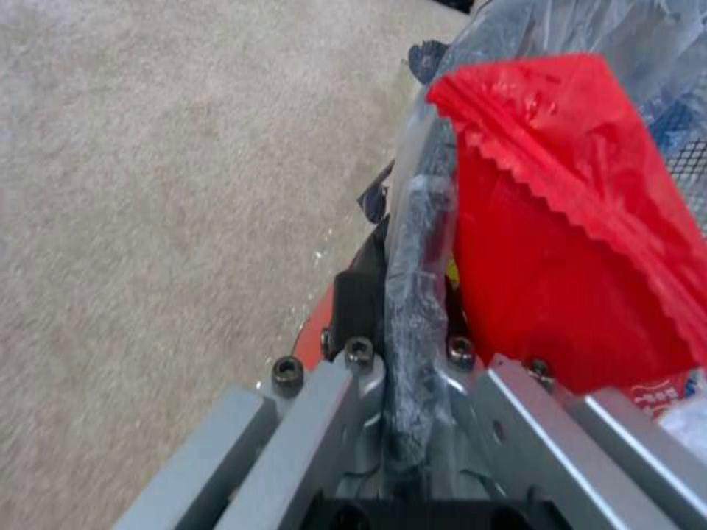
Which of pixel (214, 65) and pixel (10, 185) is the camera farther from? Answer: pixel (214, 65)
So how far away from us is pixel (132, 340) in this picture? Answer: 401 millimeters
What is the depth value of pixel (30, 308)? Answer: 385 millimeters
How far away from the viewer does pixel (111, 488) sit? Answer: 340 millimeters
